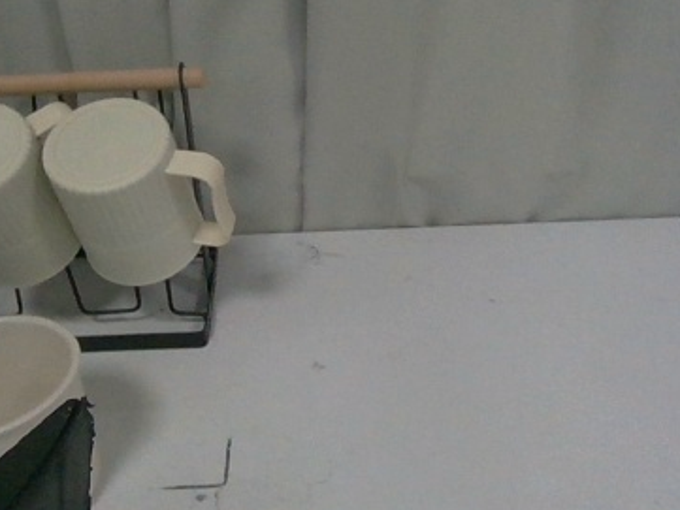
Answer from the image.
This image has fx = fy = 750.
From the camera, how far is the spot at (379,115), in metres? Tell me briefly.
0.565 m from the camera.

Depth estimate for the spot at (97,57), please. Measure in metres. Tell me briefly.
Roughly 0.517 m.

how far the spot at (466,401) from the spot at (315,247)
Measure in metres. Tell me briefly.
Approximately 0.204 m.

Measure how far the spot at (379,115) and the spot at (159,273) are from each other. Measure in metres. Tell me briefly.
approx 0.208 m

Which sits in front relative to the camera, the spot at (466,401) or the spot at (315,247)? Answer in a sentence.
The spot at (466,401) is closer.

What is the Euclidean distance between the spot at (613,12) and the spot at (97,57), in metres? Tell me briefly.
Looks like 0.363 m.

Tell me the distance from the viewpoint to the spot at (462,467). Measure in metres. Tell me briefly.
About 0.425 m from the camera.

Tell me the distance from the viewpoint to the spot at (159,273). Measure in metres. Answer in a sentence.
It's about 0.472 m away.

